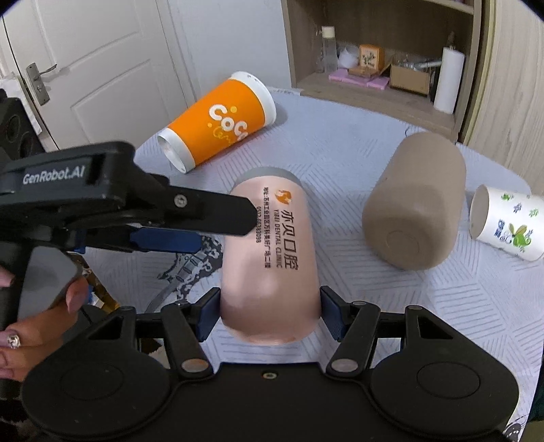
Input: Any tan cup in view? Answer yes or no.
Output: yes
Input: Give the 3D distance separating the surface at (x=450, y=119) and the pink cup at pixel (x=271, y=251).
Output: 66.3 centimeters
Input: Find the distance between the orange cup and the camera.
Output: 26.4 centimeters
